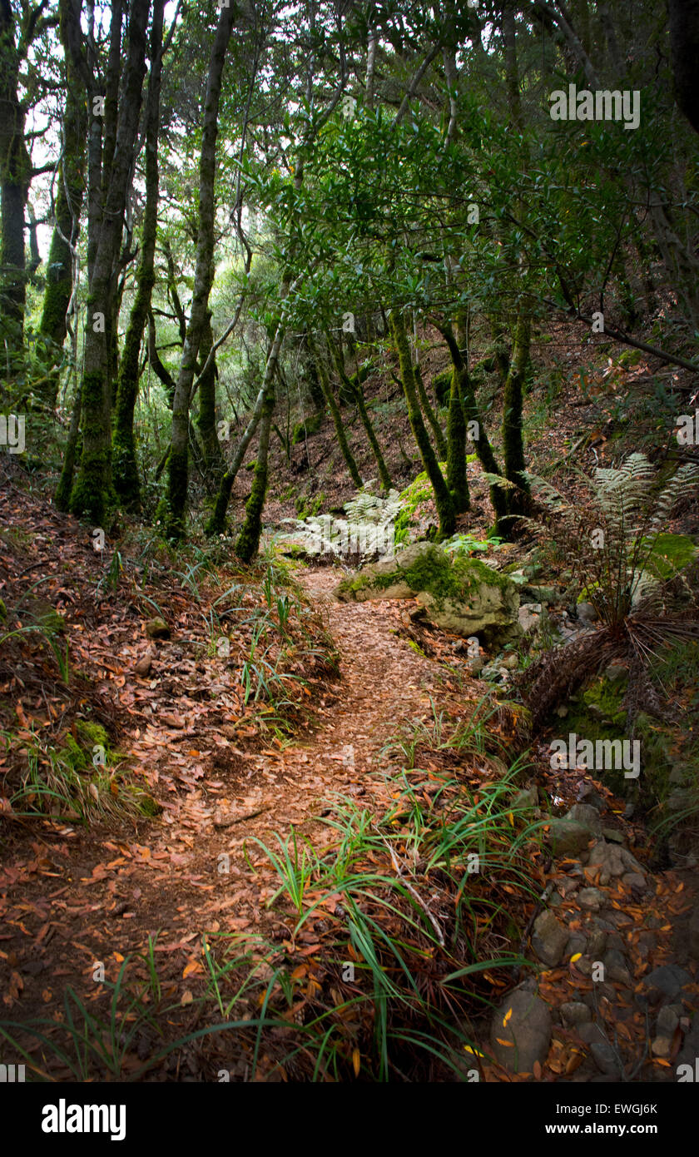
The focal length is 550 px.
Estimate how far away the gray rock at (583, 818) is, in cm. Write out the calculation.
Edges: (567, 813), (602, 834)
Real span ≈ 25.0 cm
Span in the image = sqrt((602 - 567)^2 + (834 - 813)^2) = 41 px
Depth = focal length * real span / span in the image = 550 * 25.0 / 41 = 335.4 cm
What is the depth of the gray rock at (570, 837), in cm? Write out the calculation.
Edges: (547, 838), (593, 838)
Real span ≈ 26.7 cm
Span in the image = 593 - 547 = 46 px
Depth = focal length * real span / span in the image = 550 * 26.7 / 46 = 319.2 cm
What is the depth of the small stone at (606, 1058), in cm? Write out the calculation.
Edges: (598, 1042), (616, 1078)
Real span ≈ 16.3 cm
Span in the image = sqrt((616 - 598)^2 + (1078 - 1042)^2) = 40 px
Depth = focal length * real span / span in the image = 550 * 16.3 / 40 = 224.1 cm
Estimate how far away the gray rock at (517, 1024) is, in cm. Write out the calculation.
Edges: (521, 987), (521, 1073)
Real span ≈ 37.0 cm
Span in the image = 1073 - 987 = 86 px
Depth = focal length * real span / span in the image = 550 * 37.0 / 86 = 236.6 cm
